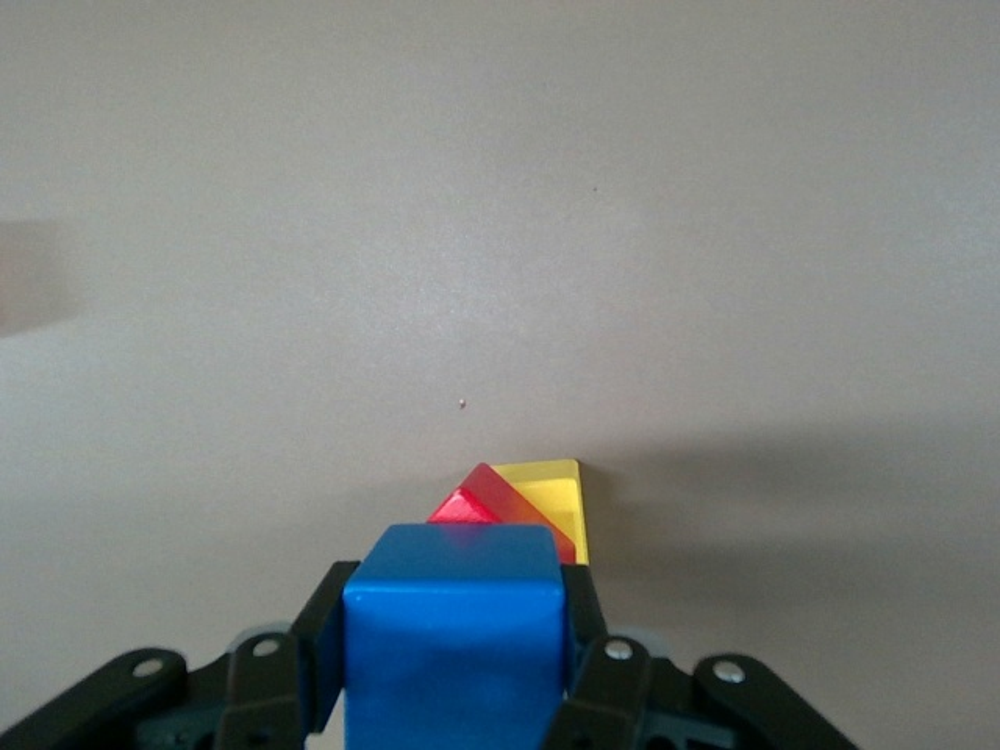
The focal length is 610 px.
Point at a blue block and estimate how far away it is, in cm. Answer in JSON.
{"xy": [453, 605], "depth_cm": 13.0}
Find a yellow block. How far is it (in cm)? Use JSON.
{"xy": [547, 483], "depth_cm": 24.0}
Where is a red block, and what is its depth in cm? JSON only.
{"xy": [485, 499], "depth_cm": 20.7}
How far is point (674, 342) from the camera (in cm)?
26.8
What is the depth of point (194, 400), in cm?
29.4
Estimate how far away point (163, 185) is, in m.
0.293
